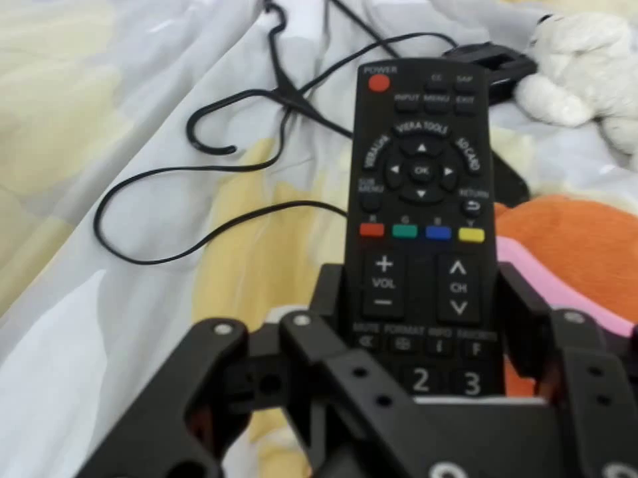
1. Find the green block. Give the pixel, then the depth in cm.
not found
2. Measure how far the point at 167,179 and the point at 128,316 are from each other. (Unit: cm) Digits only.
12.0
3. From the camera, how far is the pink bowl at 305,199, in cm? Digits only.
not visible
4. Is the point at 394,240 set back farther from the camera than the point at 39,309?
no
